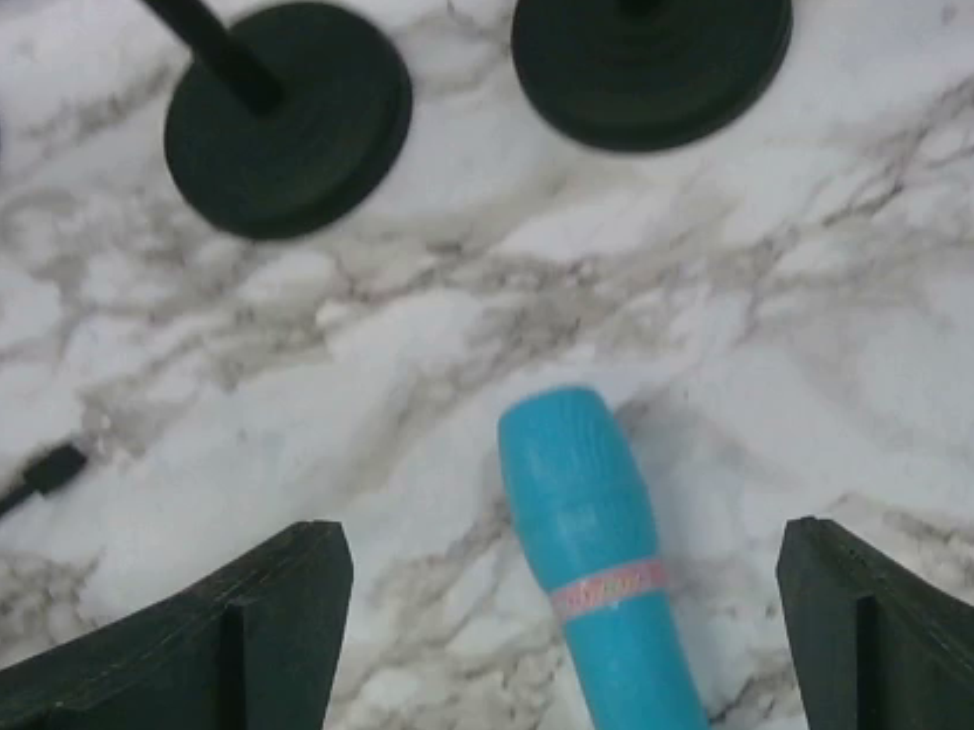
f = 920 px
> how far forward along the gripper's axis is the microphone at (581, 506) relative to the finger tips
The forward offset of the microphone at (581, 506) from the gripper's fingertips along the tool axis is 8.0 cm.
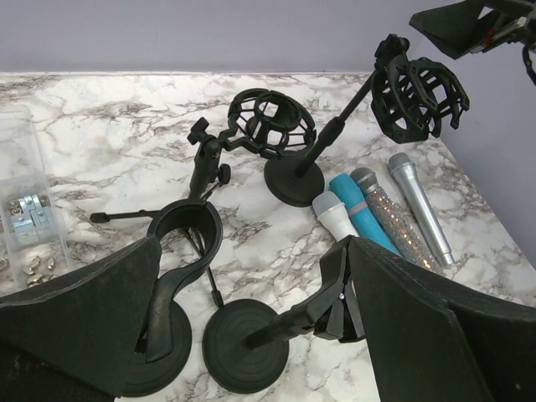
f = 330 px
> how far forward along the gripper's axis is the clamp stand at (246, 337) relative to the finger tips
The forward offset of the clamp stand at (246, 337) from the gripper's fingertips along the tool axis is 5.2 cm.
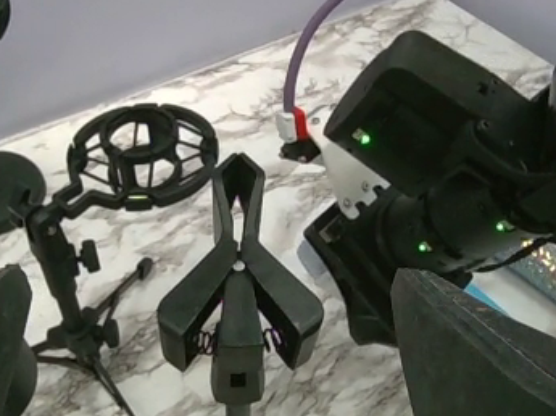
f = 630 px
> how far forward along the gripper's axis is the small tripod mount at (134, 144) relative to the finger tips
The forward offset of the small tripod mount at (134, 144) from the gripper's fingertips along the tool axis is 23.1 cm.
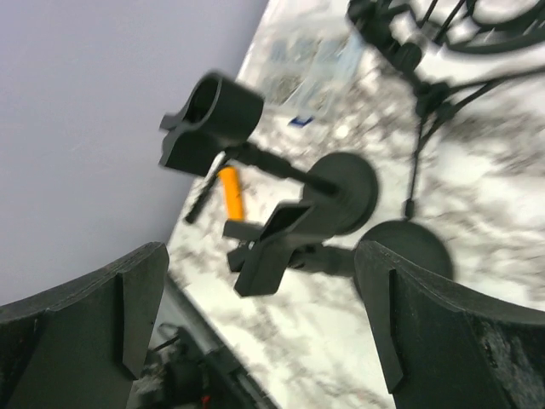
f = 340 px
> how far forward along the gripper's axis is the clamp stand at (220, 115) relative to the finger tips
The forward offset of the clamp stand at (220, 115) from the gripper's fingertips along the tool axis is 11.8 cm.
